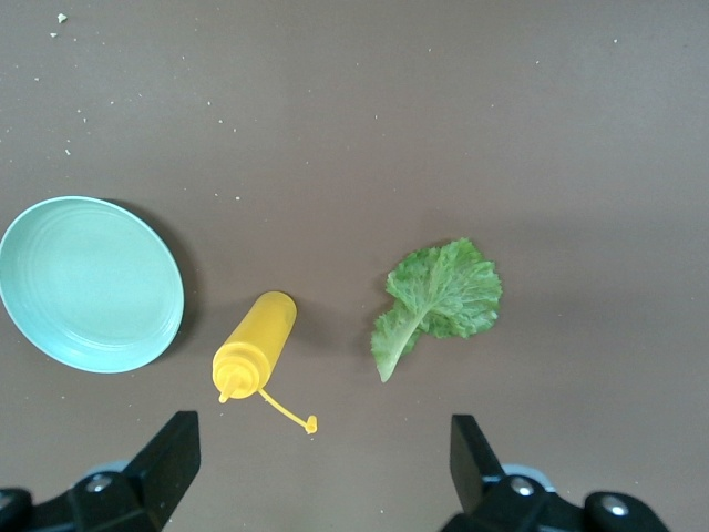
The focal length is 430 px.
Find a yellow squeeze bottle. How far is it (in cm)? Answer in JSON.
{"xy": [256, 357], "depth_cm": 34.0}
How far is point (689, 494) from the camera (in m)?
0.54
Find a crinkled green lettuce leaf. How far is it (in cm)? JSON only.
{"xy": [441, 298], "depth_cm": 45.3}
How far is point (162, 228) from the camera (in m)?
0.46
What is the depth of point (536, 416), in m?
0.51
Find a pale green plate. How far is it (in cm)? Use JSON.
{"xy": [89, 283], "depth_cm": 47.3}
